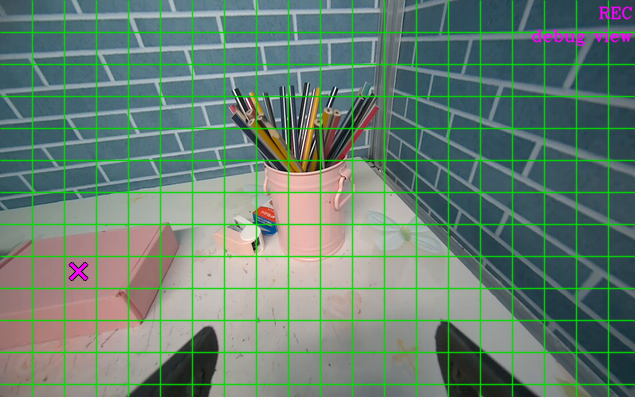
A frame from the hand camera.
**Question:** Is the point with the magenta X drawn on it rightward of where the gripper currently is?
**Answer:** No.

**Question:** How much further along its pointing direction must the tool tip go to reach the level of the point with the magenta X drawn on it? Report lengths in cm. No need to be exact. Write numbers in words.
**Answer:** Twelve centimetres.

